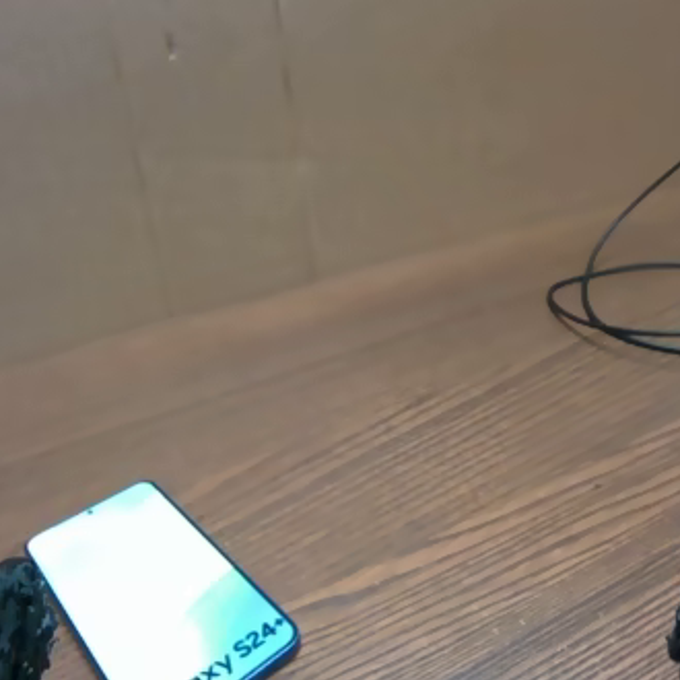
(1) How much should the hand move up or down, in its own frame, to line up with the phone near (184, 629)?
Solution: down by 6.3 inches
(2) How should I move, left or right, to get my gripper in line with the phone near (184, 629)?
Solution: left
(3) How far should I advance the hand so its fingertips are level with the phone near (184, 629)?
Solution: 5.4 inches
